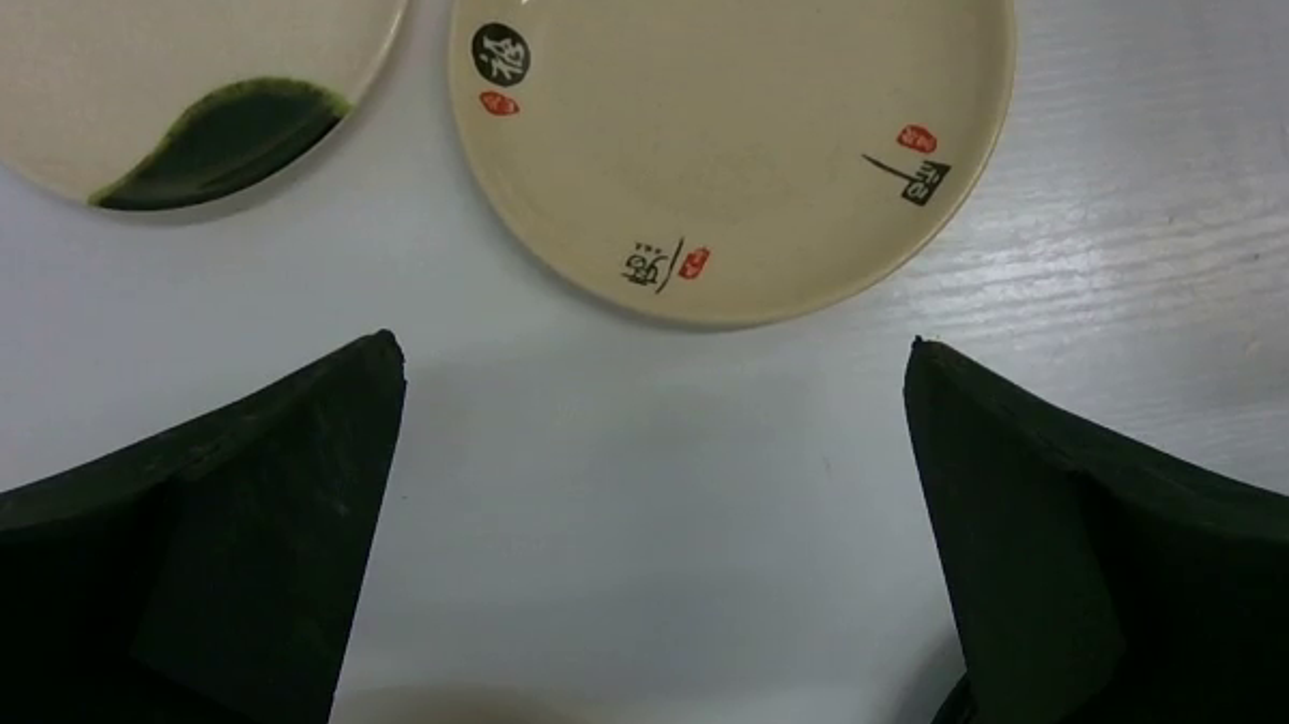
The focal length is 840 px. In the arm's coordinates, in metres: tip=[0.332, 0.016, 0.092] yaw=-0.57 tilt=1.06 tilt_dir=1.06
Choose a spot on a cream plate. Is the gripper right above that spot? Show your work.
Cream plate: pixel (733, 39)
Spot straight below the gripper: (705, 379)
Error right in the picture ≈ 0.010 m
Error up in the picture ≈ 0.096 m
Picture right, in the arm's axes = (cos(yaw), sin(yaw)) = (cos(-0.57), sin(-0.57)) = (0.842, -0.540)
Picture up, in the arm's axes = (-sin(yaw), cos(yaw)) = (0.540, 0.842)
Move = error right * picture right + error up * picture up = 0.010 * (0.842, -0.540) + 0.096 * (0.540, 0.842) = (0.060, 0.075) m
Target = tip + move = (0.332, 0.016) + (0.060, 0.075) = (0.392, 0.091) m
Distance to move = sqrt(0.060^2 + 0.075^2) = 0.096 m
Lined up (within 0.02 m)? 0.096 >= 0.02, so no
